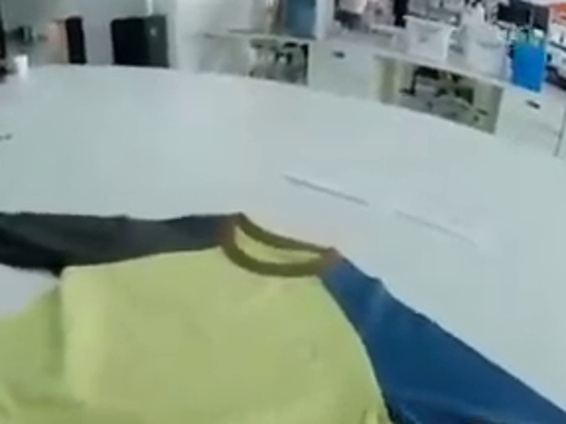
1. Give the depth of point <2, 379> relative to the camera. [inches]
10.5 inches.
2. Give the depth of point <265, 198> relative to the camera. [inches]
22.9 inches.
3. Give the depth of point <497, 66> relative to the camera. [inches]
81.9 inches.
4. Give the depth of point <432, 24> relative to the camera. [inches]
82.9 inches.
